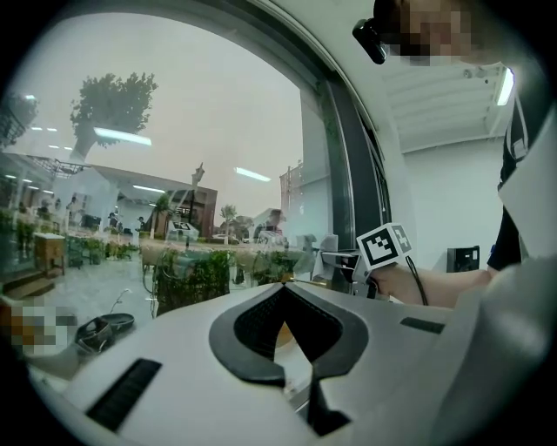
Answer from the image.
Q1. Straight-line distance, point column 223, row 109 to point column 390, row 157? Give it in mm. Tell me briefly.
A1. Measured point to point, point column 223, row 109 and point column 390, row 157 are 1653 mm apart.

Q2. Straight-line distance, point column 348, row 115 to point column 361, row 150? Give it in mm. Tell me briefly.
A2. Measured point to point, point column 348, row 115 and point column 361, row 150 are 293 mm apart.

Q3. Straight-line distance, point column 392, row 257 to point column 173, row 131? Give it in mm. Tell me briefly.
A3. Measured point to point, point column 392, row 257 and point column 173, row 131 are 656 mm apart.

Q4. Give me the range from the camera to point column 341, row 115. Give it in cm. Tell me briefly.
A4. The distance between the lens and point column 341, row 115 is 66.2 cm.

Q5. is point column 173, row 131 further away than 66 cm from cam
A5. no

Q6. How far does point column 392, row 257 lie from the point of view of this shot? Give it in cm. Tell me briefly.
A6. The estimated depth of point column 392, row 257 from the camera is 17.7 cm.

